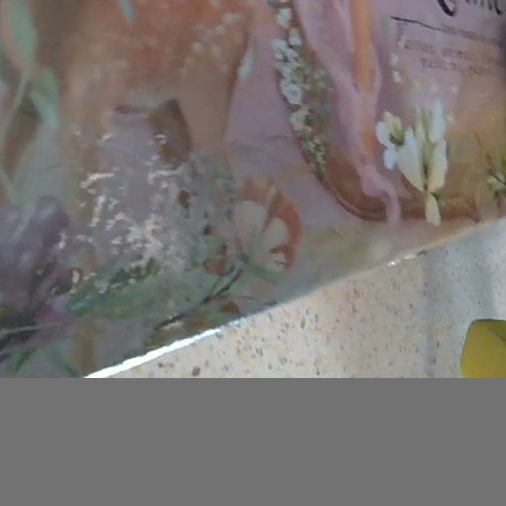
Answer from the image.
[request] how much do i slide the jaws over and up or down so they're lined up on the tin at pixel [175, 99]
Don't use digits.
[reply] left by one centimetre; up by four centimetres
